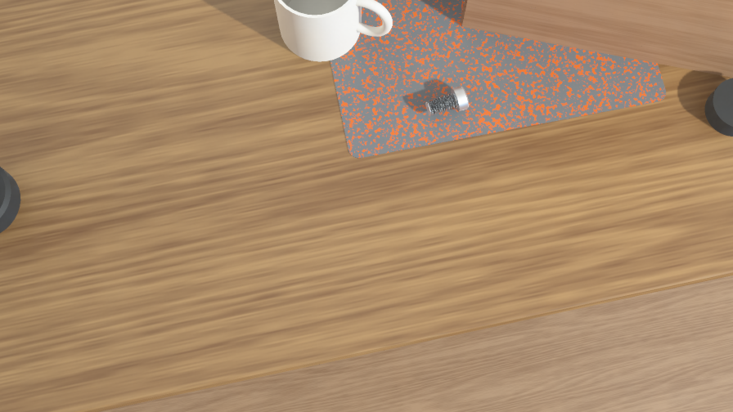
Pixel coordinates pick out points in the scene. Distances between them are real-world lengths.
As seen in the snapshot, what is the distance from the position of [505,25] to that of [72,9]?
46.3cm

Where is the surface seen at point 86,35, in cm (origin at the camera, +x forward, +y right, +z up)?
(100.8, -29.9, 18.2)

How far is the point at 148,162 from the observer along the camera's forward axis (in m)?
0.970

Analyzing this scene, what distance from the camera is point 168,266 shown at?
0.940m

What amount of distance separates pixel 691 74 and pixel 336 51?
375 millimetres

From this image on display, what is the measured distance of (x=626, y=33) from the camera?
949 mm

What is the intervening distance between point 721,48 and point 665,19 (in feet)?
0.253

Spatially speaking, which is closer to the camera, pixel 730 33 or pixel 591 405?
pixel 730 33

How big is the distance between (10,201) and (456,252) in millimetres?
444

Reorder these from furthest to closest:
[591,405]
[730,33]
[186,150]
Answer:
1. [591,405]
2. [186,150]
3. [730,33]

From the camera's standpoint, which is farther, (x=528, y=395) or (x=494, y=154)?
(x=528, y=395)

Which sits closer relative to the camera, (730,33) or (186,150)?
(730,33)

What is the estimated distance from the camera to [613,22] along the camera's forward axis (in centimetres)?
93.4

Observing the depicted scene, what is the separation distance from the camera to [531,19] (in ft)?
3.157

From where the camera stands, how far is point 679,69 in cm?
99.6

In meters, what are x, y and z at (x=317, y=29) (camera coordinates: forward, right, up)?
(0.924, -0.048, 0.174)

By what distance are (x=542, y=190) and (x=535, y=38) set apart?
0.166 meters

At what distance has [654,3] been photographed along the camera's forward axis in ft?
2.904

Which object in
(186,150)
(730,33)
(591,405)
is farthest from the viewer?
(591,405)

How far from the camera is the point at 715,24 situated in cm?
89.9

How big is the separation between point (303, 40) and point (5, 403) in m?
0.458

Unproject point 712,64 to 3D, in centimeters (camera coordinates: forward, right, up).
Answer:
(97.4, 35.7, 14.7)

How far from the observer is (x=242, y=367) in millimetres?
914
